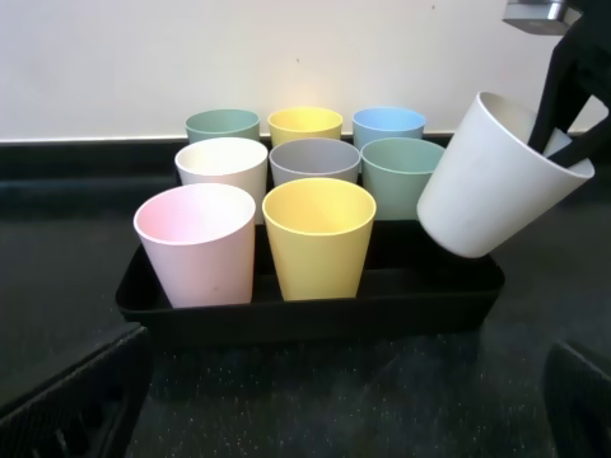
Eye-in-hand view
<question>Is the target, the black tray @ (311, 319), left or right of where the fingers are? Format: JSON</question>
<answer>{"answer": "left"}</answer>
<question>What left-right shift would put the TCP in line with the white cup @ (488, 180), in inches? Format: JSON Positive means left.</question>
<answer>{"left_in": -3.1}</answer>
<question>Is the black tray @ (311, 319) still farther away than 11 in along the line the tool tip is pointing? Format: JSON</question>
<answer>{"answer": false}</answer>
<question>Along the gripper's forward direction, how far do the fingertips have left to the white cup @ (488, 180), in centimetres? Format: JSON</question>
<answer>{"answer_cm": 14.6}</answer>
